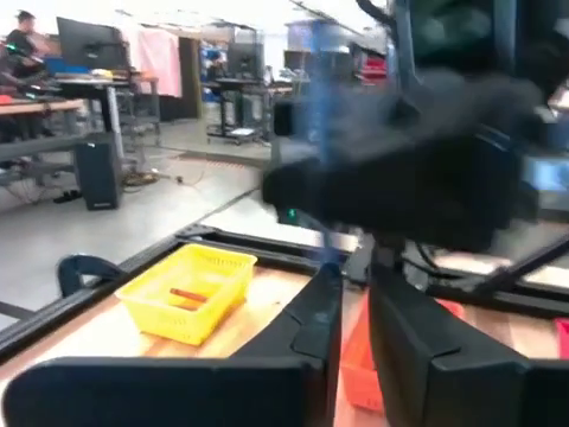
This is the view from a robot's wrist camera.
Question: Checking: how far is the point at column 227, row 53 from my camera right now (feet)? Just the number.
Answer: 18.1

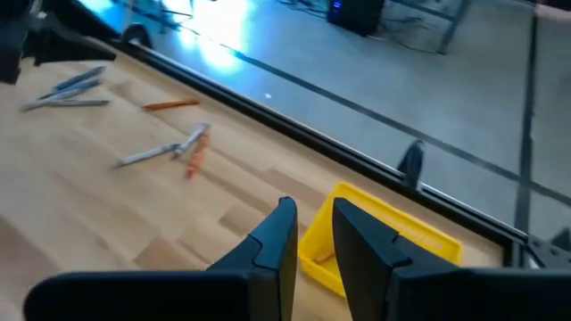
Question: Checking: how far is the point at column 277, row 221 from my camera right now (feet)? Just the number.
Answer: 0.3

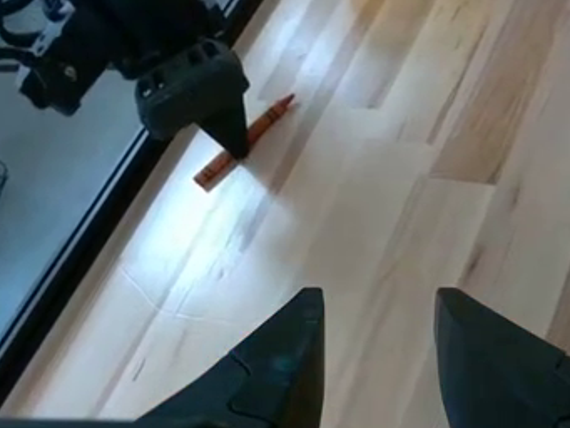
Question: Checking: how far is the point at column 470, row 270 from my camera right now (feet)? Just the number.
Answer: 0.8

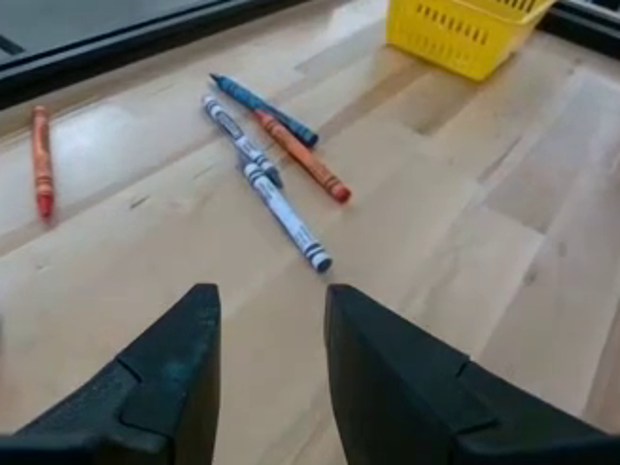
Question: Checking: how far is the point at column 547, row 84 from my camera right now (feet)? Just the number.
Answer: 1.8

